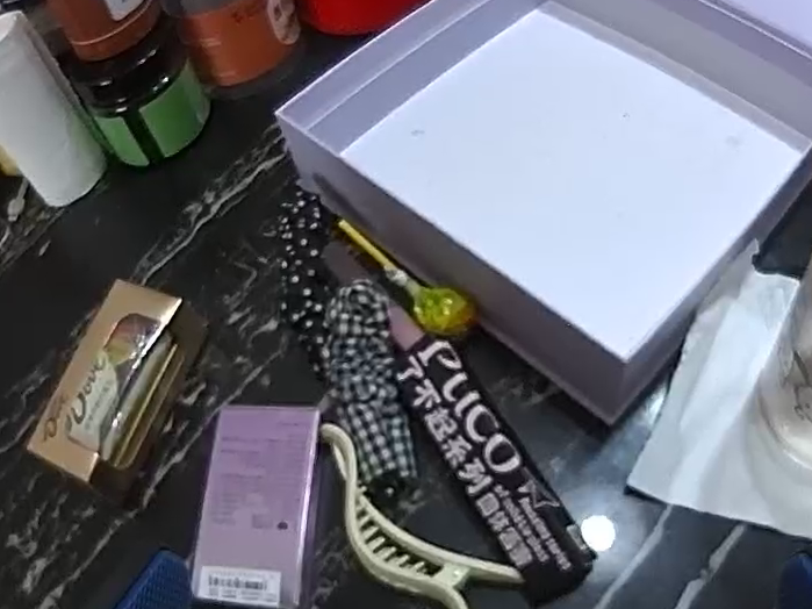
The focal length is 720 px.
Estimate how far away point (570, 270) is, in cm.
35.2
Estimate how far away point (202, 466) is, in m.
0.32
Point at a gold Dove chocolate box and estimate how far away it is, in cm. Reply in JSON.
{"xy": [117, 399], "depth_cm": 30.0}
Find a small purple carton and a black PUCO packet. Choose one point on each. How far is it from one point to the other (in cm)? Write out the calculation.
Small purple carton: pixel (257, 509), depth ≈ 29.2 cm
Black PUCO packet: pixel (495, 463), depth ≈ 28.3 cm
Difference in the image plane ≈ 10.5 cm
Depth difference = 29.2 − 28.3 = 0.9 cm
Distance = √(difference in the image plane² + depth difference²) = √(10.5² + 0.9²) = 10.5 cm
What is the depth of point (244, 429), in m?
0.31
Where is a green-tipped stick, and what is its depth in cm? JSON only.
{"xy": [425, 294], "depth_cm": 32.7}
